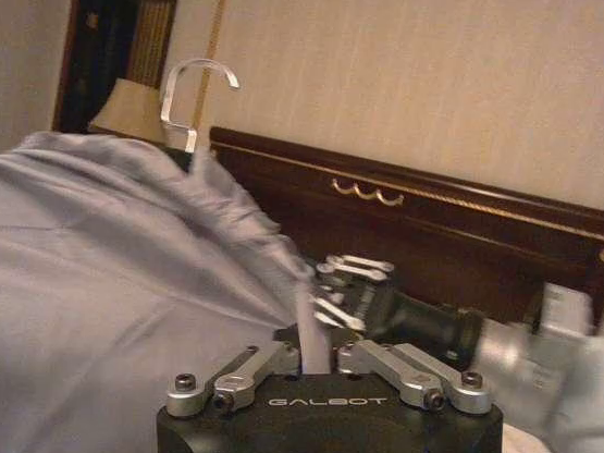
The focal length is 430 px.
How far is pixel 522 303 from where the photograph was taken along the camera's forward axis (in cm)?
159.9

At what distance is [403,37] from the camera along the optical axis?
6.273 feet

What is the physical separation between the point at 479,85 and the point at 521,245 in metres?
0.66

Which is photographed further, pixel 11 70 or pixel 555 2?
pixel 11 70

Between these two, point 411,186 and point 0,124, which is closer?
point 411,186

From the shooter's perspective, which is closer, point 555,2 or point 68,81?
point 555,2

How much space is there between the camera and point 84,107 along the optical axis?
133.04 inches

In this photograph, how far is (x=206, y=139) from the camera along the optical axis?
8.148ft

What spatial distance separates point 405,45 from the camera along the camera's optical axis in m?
1.91

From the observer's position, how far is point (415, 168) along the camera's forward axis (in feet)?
6.13

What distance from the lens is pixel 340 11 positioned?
6.806 feet

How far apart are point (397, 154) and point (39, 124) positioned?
290.2cm

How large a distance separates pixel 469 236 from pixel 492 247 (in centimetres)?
9.3

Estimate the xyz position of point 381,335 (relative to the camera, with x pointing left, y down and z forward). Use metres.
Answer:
(-0.063, 0.087, 0.339)

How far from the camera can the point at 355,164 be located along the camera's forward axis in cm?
194.5

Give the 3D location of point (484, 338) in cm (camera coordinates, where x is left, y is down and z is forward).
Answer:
(-13.4, 8.2, 31.3)

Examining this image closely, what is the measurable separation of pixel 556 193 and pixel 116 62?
305.1 cm

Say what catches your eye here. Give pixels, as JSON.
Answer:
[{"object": "hook", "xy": [168, 97]}]
